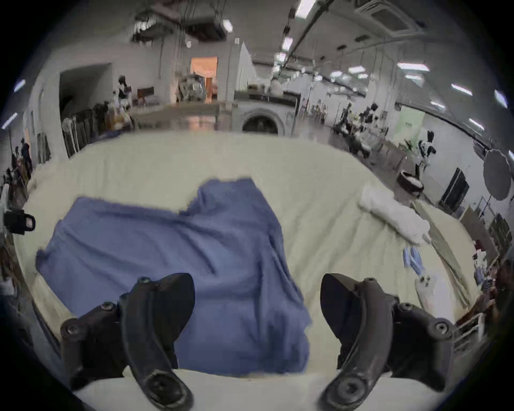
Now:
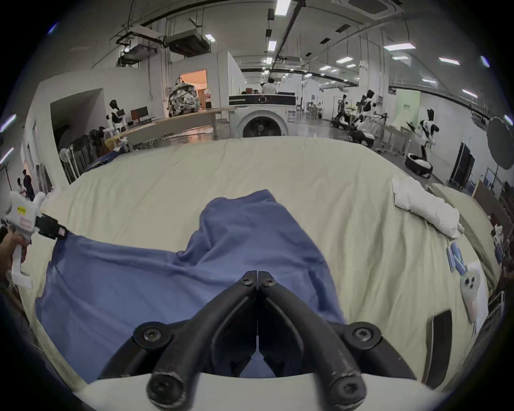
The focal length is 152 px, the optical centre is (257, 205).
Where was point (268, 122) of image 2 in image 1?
[268, 120]
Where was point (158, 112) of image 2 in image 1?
[163, 94]
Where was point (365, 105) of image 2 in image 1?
[367, 116]
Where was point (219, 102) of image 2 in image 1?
[225, 94]
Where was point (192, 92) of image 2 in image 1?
[201, 81]
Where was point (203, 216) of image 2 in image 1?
[200, 188]
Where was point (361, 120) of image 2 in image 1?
[360, 130]
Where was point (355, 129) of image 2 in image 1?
[353, 139]
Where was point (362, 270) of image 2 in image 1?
[311, 242]
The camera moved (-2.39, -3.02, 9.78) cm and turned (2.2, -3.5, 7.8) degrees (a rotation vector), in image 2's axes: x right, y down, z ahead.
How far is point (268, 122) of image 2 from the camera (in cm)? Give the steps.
In image 1: (268, 120)
Lens distortion: too large to triangulate
Estimated depth ~ 122.8 cm
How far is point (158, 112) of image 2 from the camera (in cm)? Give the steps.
In image 1: (163, 94)
Lens distortion: too large to triangulate
Estimated depth ~ 424.6 cm
